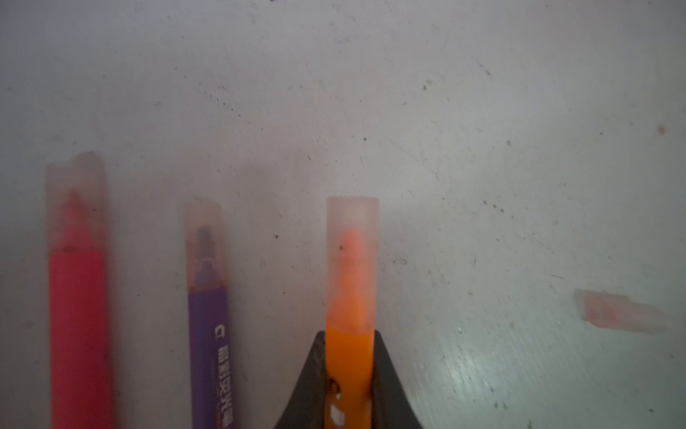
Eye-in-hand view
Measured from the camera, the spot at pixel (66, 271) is 3.7 inches away.
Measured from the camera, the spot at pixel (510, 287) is 5.3 inches away.
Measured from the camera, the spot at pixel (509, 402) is 4.8 inches away.
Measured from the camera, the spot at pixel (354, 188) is 5.2 inches away.
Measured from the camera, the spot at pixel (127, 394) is 3.9 inches away.
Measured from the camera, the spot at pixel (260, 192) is 4.9 inches away.
